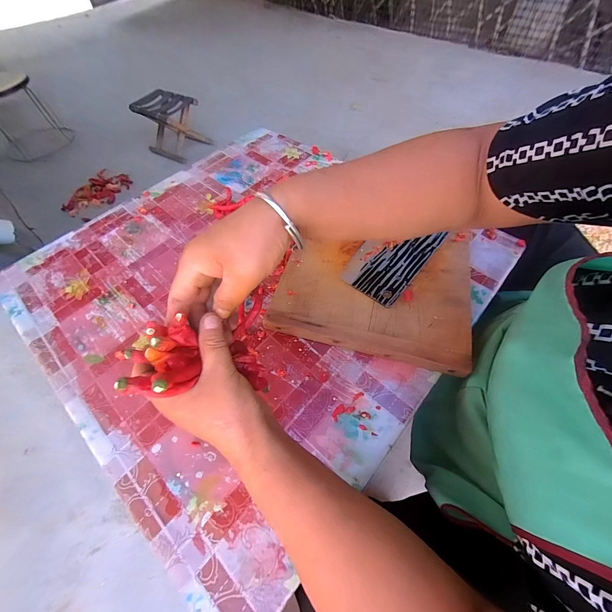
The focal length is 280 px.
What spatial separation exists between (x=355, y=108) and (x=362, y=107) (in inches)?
1.46

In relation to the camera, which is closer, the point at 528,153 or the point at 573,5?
the point at 528,153

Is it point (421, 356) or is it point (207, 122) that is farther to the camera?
point (207, 122)

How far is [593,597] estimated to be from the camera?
13.9 cm

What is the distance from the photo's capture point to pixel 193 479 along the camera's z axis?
1.010ft

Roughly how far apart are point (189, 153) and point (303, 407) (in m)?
1.485

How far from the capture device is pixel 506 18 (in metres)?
1.802

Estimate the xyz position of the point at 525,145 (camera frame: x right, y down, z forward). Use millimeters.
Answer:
(161, -118, 209)

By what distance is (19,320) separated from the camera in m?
0.427

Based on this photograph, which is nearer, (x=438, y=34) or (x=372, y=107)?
(x=372, y=107)

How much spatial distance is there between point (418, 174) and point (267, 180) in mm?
412

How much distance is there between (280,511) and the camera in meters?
0.202

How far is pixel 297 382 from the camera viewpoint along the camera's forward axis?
35.8 centimetres

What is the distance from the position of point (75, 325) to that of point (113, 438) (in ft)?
0.620

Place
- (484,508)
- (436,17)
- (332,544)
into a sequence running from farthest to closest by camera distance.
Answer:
1. (436,17)
2. (484,508)
3. (332,544)

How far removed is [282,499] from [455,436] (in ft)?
0.883

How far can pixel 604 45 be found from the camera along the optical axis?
1.577 metres

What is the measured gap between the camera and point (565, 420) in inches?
6.31

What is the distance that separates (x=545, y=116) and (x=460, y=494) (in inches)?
14.02

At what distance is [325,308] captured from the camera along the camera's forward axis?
0.387m

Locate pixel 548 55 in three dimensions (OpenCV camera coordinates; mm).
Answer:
(1498, -1550, 1760)

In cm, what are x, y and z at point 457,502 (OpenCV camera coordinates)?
(15.6, 20.3, 29.4)

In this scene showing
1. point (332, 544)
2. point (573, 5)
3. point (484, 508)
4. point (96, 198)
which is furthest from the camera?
point (573, 5)
